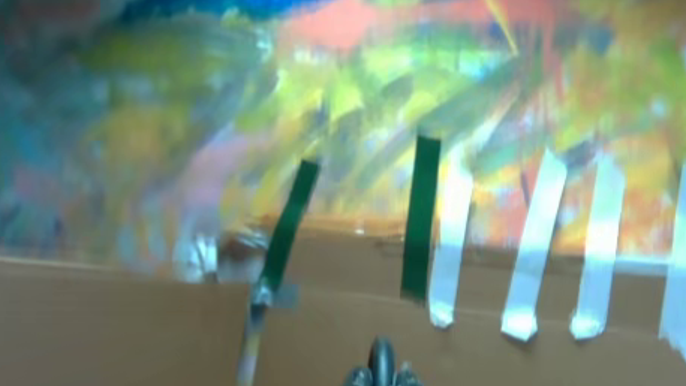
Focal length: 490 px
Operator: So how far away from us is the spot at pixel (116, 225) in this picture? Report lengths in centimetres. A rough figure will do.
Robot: About 103 cm from the camera.
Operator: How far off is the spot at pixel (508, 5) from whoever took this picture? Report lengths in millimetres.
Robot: 850 mm from the camera.
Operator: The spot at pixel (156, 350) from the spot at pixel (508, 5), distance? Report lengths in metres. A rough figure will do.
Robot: Approximately 0.80 m.
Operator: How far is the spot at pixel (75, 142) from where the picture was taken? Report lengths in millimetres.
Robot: Approximately 1103 mm.
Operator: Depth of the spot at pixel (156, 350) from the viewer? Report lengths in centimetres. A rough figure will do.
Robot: 69 cm or so.
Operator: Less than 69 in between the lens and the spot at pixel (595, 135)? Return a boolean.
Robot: True
